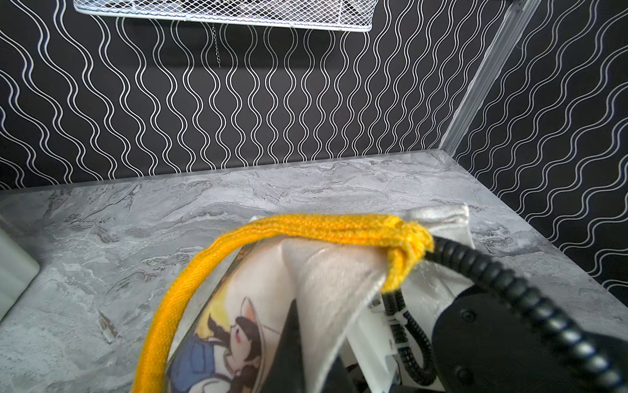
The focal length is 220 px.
Check which of the surface at column 424, row 196 and the surface at column 205, row 231 is farther from the camera.
The surface at column 424, row 196

Check which of the surface at column 161, row 107 and the surface at column 335, row 118 is farther from the camera.
The surface at column 335, row 118

Check which of the surface at column 130, row 294 and the surface at column 51, row 196 is farther from the camera.
The surface at column 51, row 196

